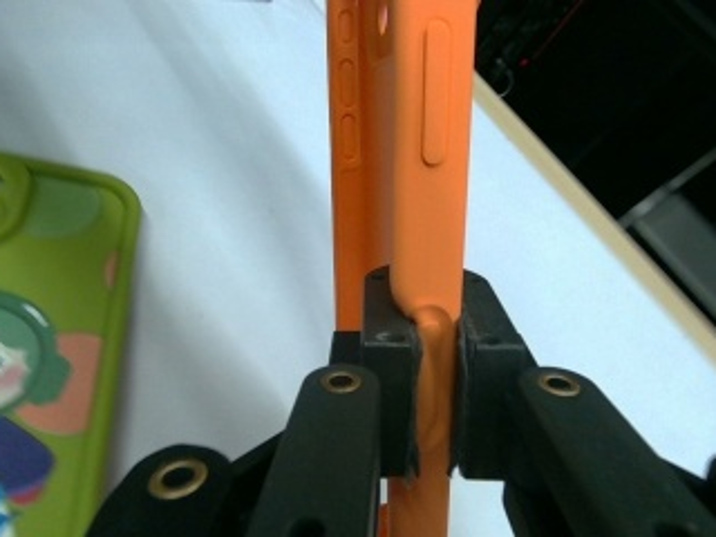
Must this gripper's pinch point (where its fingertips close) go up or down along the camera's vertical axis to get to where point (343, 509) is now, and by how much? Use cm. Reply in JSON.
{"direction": "down", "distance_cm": 1.7}

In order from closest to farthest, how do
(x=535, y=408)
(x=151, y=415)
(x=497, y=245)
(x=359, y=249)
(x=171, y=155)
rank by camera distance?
(x=535, y=408)
(x=359, y=249)
(x=151, y=415)
(x=171, y=155)
(x=497, y=245)

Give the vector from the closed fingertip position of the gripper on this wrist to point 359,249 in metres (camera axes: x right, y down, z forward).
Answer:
(-0.012, -0.012, 0.019)

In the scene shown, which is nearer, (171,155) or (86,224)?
(86,224)

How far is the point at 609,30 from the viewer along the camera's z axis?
133.4cm

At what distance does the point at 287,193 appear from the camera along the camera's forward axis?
239mm

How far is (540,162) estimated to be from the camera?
0.442 meters

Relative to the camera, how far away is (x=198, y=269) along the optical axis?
19.3cm

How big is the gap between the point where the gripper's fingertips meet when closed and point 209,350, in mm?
95

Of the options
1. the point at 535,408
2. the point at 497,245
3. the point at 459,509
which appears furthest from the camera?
the point at 497,245

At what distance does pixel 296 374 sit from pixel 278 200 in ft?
0.292

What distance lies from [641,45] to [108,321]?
4.720 ft

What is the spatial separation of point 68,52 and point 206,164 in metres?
0.082

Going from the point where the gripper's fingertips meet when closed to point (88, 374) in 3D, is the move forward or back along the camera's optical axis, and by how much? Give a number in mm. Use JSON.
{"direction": "forward", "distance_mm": 32}

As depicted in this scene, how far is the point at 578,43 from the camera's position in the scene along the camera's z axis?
1455 millimetres

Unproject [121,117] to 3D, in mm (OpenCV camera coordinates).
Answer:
(-105, -67, 219)

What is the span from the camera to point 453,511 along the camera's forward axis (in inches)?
7.22

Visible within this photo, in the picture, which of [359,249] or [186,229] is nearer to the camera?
[359,249]

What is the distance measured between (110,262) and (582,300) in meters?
0.267

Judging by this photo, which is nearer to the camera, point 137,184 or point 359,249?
point 359,249

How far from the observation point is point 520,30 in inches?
60.98

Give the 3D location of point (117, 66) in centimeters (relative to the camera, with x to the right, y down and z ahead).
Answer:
(-11.5, -9.7, 23.6)

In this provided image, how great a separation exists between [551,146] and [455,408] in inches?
59.59

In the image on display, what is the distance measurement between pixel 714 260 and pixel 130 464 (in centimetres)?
164.9

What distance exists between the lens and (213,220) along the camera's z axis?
0.210 metres

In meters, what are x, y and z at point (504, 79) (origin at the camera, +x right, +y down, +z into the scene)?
(0.497, -0.640, 1.627)

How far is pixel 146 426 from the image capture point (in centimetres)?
15.3
